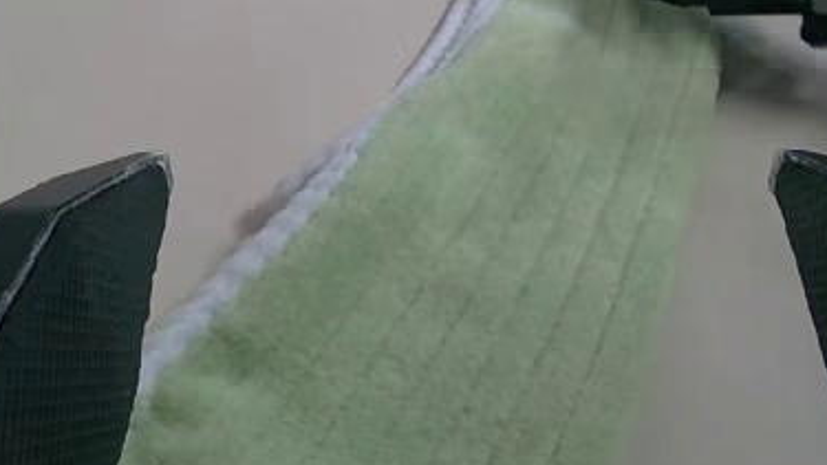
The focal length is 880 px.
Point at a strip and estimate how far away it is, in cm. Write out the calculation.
Position in the image: (459, 327)
Opposite edges: (248, 240), (643, 356)
Size in pixels = √((643 − 248)² + (356 − 240)²) = 412 px
Physical size ≈ 11.0 cm
Distance = focal length × physical size / size in pixels = 880 × 11.0 / 412 = 23.5 cm
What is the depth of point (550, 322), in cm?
23.5
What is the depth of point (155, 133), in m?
0.289
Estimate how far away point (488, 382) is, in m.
0.216
